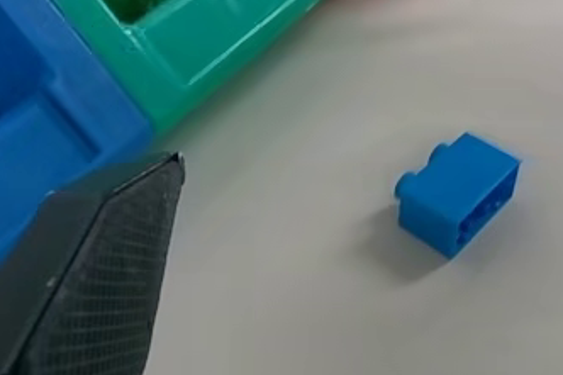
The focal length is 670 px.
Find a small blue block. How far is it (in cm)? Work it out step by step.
Location: (451, 199)
Edges: (412, 233), (497, 148)
Span in the image = √((497 - 412)² + (233 - 148)²) = 120 px
Physical span ≈ 3.5 cm
Depth = focal length × physical span / span in the image = 670 × 3.5 / 120 = 19.5 cm
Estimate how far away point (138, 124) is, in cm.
17.3
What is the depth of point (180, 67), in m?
0.19
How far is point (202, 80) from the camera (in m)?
0.19
